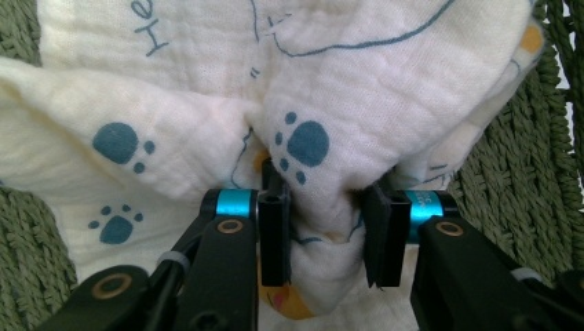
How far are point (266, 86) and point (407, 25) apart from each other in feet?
0.134

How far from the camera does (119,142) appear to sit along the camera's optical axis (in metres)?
0.081

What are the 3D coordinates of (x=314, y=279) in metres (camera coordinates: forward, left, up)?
(0.091, -0.007, -0.035)

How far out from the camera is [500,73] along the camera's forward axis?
0.226 ft

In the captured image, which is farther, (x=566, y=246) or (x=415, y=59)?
(x=566, y=246)

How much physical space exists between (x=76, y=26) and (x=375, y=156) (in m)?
0.093

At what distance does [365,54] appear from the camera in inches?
2.87

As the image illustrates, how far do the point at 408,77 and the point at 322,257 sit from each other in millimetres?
55

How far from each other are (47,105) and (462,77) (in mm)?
104

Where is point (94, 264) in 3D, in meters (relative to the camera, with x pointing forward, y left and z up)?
(0.092, 0.061, -0.030)

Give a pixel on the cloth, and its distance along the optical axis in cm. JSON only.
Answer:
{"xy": [208, 104], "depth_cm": 9.1}

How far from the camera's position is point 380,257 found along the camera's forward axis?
0.077m

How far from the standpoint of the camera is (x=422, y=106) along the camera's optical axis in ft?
0.232

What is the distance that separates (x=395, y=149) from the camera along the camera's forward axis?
76mm

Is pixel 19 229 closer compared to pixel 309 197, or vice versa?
pixel 309 197

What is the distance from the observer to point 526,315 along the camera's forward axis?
0.155ft

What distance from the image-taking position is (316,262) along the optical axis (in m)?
0.090
